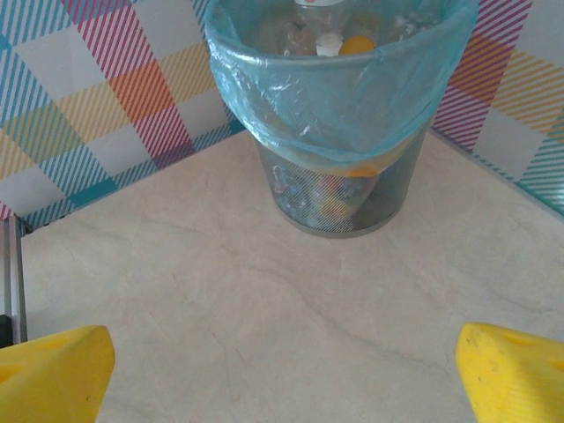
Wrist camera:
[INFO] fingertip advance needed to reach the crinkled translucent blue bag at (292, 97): 24.7cm
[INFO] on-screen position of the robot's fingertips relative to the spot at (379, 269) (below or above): below
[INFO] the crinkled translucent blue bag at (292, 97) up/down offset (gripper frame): 2.9cm up
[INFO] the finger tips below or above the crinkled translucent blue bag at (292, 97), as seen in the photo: below
